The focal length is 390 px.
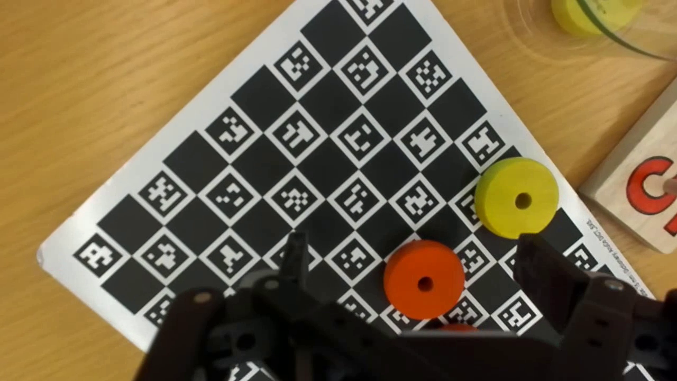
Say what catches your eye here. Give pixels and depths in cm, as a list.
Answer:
- orange block (423, 280): 18.2 cm
- checkered board (264, 158): 16.9 cm
- yellow block (517, 196): 17.8 cm

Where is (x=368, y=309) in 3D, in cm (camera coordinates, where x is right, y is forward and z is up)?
(1.4, 18.7, -5.6)

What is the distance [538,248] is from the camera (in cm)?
14.2

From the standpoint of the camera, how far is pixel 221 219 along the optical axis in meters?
0.172

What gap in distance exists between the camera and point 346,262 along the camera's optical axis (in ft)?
0.594

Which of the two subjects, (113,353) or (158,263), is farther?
(113,353)

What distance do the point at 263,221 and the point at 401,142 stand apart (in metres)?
0.071

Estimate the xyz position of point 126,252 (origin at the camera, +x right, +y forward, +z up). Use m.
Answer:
(-0.094, 0.171, -0.026)

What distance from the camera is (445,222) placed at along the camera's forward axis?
0.182m

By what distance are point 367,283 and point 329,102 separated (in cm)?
8.6

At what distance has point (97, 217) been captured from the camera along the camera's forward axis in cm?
16.7

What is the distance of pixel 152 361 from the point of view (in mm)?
85

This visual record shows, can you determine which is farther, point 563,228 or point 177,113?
point 563,228

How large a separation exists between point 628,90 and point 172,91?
0.210 m

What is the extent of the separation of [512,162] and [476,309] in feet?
0.245

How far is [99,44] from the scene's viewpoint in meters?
0.168

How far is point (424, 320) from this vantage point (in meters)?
0.191
